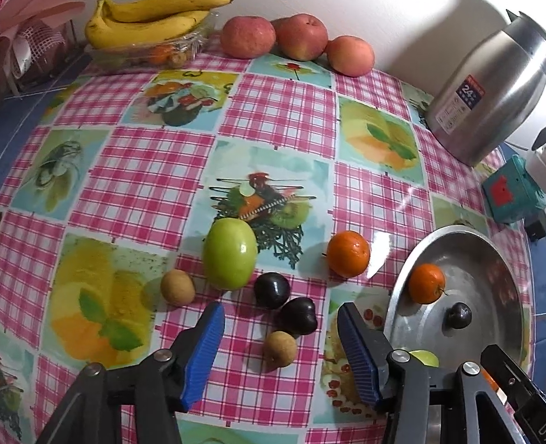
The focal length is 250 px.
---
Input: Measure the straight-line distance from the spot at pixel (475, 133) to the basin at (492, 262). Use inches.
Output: around 7.1 inches
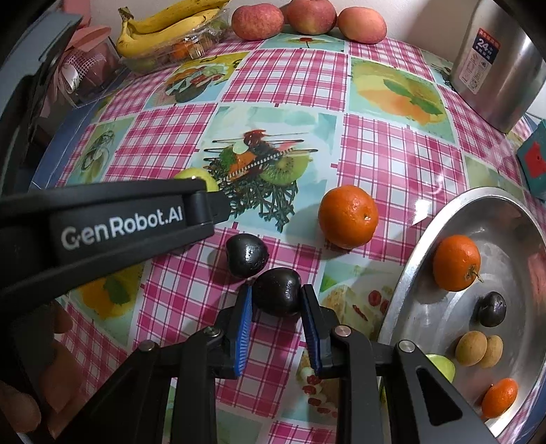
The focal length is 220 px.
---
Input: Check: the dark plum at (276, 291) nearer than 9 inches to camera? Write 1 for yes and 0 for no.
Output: 1
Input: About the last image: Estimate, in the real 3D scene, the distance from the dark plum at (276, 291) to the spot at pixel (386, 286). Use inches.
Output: around 2.8 inches
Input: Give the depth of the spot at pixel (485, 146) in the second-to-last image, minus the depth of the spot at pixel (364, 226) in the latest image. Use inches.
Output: 6.1 inches
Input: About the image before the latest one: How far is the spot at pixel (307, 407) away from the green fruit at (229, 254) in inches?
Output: around 5.2 inches
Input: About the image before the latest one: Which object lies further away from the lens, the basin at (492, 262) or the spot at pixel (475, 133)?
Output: the spot at pixel (475, 133)
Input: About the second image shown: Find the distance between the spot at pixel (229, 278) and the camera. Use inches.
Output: around 5.4 inches
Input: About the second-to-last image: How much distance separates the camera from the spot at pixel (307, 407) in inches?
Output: around 6.0 inches
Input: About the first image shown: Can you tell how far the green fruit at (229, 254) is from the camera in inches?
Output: around 6.3 inches
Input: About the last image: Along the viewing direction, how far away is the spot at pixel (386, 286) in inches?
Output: around 4.7 inches
